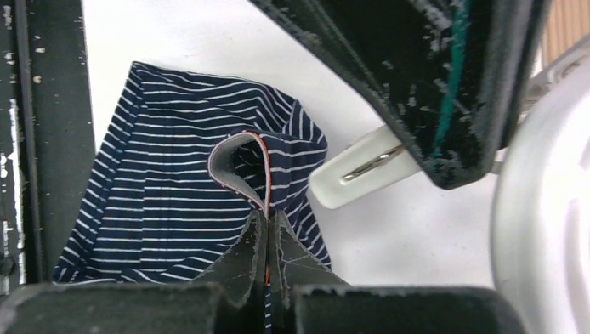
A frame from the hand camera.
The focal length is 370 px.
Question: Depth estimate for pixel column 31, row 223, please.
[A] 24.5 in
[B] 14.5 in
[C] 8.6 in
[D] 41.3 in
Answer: [C]

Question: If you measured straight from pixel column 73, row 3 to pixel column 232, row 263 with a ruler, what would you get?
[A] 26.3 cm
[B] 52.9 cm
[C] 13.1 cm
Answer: [A]

